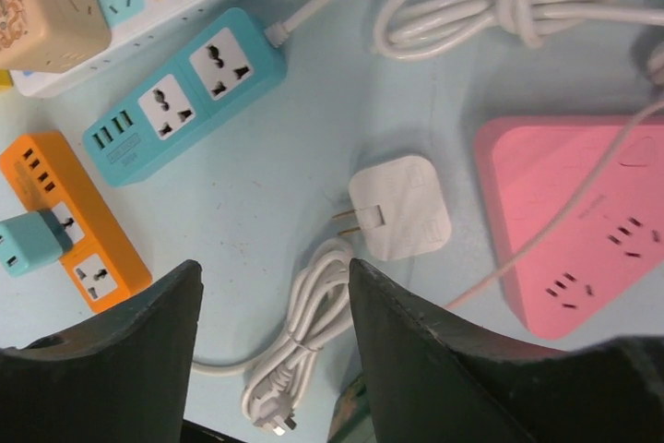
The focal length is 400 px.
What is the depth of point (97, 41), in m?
0.256
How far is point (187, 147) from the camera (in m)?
0.300
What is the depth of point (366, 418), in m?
0.259
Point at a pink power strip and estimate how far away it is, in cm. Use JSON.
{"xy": [540, 152], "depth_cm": 20.1}
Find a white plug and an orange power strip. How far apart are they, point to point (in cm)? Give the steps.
White plug: at (396, 194), depth: about 25.6 cm
Orange power strip: at (41, 166), depth: about 31.6 cm
Offset in the image plane: about 26.8 cm
Depth offset = 31.6 - 25.6 = 6.0 cm
Straight-line distance = sqrt(offset in the image plane^2 + depth offset^2) = sqrt(26.8^2 + 6.0^2) = 27.5 cm
